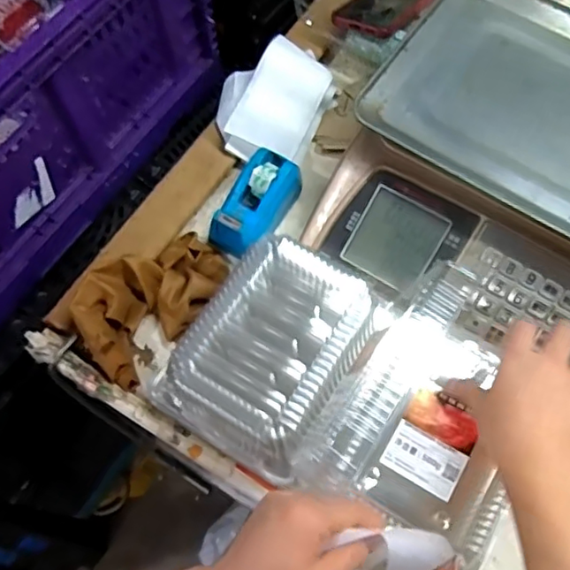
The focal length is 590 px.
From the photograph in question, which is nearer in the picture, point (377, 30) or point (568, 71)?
point (568, 71)

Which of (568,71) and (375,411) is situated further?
(568,71)

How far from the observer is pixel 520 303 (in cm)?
53.3

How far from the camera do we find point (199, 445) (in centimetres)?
53.4

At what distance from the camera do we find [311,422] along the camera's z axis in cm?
46.5

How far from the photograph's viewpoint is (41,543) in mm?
958

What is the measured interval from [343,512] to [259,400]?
123mm

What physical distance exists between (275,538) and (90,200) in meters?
0.44

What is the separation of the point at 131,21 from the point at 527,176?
0.40m

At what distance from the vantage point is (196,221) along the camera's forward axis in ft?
2.12

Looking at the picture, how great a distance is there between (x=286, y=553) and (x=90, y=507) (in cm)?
75.0

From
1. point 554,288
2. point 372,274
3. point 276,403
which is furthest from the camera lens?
point 372,274

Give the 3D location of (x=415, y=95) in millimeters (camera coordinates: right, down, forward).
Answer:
(124, -178, 564)

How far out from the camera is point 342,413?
47.2 cm

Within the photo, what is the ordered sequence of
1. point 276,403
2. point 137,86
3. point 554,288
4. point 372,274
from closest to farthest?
point 276,403
point 554,288
point 372,274
point 137,86

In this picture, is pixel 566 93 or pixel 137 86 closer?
pixel 566 93

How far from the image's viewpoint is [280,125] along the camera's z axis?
0.66 m

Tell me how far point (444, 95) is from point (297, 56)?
0.18m

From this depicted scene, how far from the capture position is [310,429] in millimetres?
464

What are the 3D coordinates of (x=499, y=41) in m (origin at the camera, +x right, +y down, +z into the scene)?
(0.212, -0.240, 0.590)

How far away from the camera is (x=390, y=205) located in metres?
0.57

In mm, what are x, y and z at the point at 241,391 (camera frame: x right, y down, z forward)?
(-34, 86, 467)

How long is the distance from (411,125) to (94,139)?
1.061 feet
